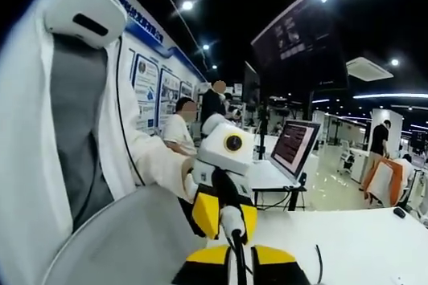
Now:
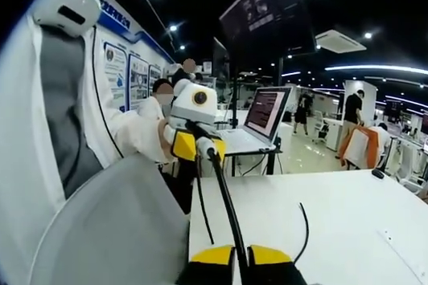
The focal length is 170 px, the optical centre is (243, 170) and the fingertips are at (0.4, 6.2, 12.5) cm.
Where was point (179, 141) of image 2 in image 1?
[198, 207]
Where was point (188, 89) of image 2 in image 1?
[221, 130]
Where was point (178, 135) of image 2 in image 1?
[199, 196]
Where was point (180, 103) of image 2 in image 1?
[210, 145]
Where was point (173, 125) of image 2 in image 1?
[196, 177]
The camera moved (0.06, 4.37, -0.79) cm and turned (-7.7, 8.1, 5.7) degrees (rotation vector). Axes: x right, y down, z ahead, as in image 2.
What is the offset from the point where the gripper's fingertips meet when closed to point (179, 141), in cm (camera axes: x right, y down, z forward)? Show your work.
Same point in image 1: (198, 207)
Lens distortion: too large to triangulate
Depth ≈ 19.0 cm
Right of the camera ≈ -7.7 cm
Down from the camera ≈ -3.5 cm
Offset = (right, down, depth) - fingertips = (-7.7, -3.5, 19.0) - (0.4, 6.2, 12.5) = (-8.1, -9.7, 6.5) cm
Would the fingertips close on that exact spot? no
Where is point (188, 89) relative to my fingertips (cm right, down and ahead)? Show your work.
Same point in image 1: (221, 130)
Lens distortion: too large to triangulate
Depth ≈ 25.3 cm
Right of the camera ≈ -9.3 cm
Down from the camera ≈ -13.8 cm
Offset = (right, down, depth) - fingertips = (-9.3, -13.8, 25.3) - (0.4, 6.2, 12.5) = (-9.7, -20.0, 12.8) cm
Would the fingertips close on that exact spot? no
